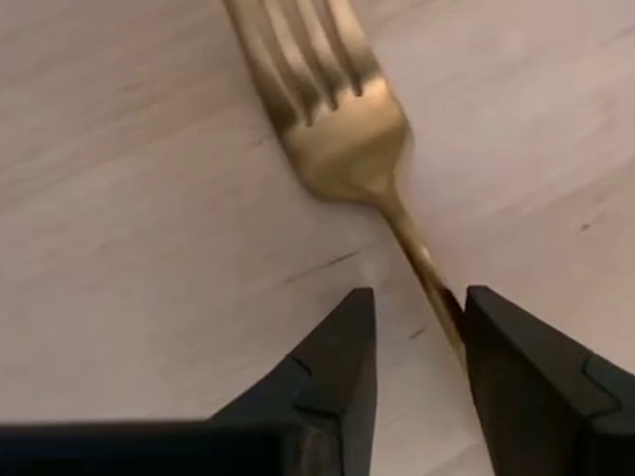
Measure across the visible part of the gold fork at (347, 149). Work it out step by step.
Real size ~ 2.3 cm
Edge pixels: (295, 173), (407, 122)
Apparent size = sqrt((407 - 295)**2 + (173 - 122)**2) = 123 px
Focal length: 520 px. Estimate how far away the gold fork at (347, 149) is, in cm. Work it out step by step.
Distance = focal length * real size / apparent size = 520 * 2.3 / 123 = 9.7 cm
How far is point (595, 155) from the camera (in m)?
0.12
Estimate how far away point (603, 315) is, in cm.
12.6
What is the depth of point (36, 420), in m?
0.10
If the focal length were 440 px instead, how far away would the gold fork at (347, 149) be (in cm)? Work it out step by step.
Distance = focal length * real size / apparent size = 440 * 2.3 / 123 = 8.2 cm
